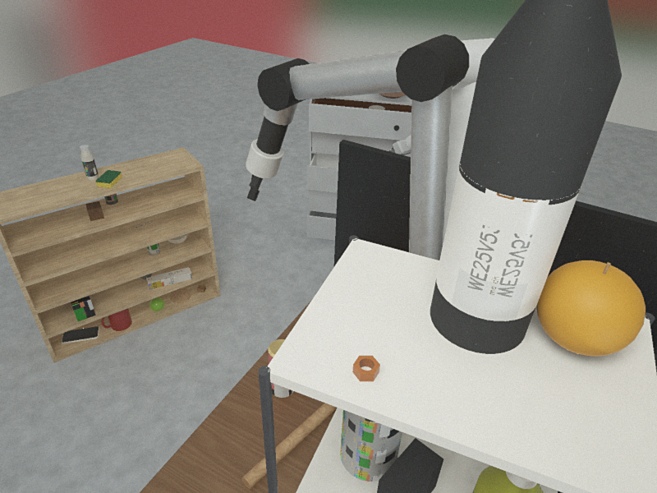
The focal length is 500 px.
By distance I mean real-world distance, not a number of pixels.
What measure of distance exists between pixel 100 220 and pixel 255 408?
1.227 metres

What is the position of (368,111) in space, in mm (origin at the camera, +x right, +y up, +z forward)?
(191, 649, 2411)

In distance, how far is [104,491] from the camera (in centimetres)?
166.8

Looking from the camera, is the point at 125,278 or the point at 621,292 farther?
the point at 125,278

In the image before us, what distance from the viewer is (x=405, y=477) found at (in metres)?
0.575

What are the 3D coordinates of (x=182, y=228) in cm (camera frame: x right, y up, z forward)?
(-62.9, 8.0, 216.4)

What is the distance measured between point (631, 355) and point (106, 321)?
2.246m

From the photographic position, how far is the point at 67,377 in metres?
2.037

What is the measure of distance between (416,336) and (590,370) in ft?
0.478

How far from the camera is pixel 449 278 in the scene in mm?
418

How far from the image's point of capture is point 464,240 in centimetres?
38.8

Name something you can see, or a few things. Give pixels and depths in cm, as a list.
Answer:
- nut [364,373]: 40.1 cm

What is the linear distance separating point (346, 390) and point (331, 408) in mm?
687

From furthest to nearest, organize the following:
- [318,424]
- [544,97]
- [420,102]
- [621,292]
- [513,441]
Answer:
[318,424]
[420,102]
[621,292]
[513,441]
[544,97]

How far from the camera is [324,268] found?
2.652 metres

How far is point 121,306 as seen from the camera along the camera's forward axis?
2.156 metres

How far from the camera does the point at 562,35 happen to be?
0.963 ft

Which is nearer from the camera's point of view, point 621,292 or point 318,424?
point 621,292
